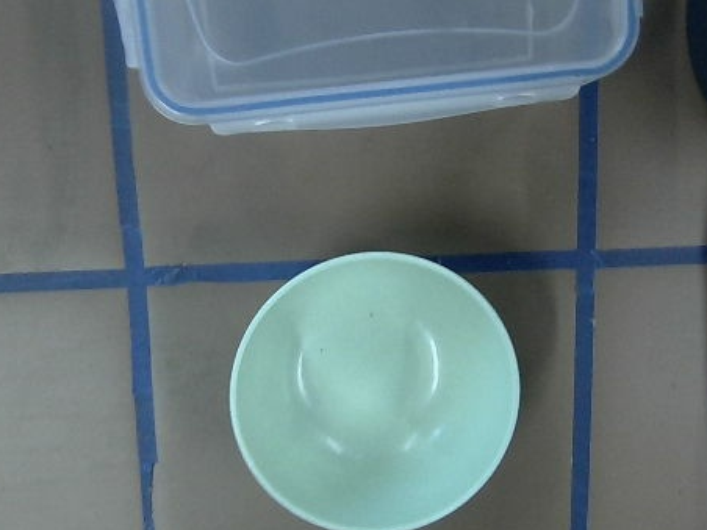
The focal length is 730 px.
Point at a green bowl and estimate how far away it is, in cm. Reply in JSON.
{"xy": [374, 390], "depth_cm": 39.2}
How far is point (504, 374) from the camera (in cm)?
34.5
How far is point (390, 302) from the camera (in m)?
0.379
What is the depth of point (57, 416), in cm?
39.2
